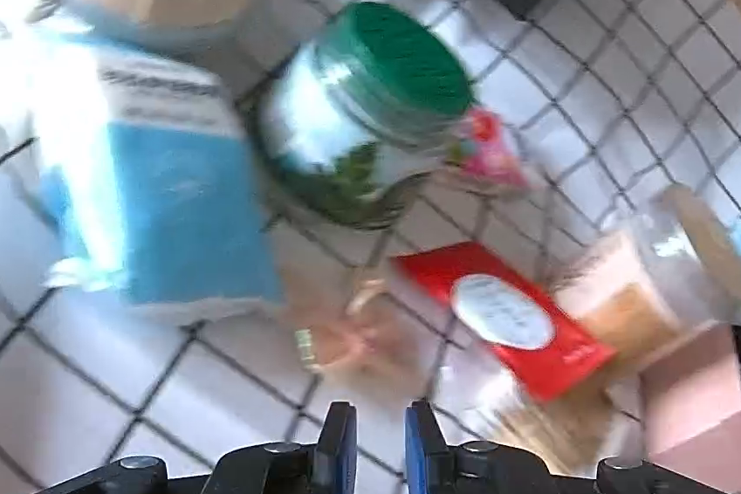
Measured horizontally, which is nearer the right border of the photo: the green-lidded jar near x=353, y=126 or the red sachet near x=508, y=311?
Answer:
The red sachet.
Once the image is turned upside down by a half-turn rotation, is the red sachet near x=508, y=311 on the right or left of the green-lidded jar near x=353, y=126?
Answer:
Left.
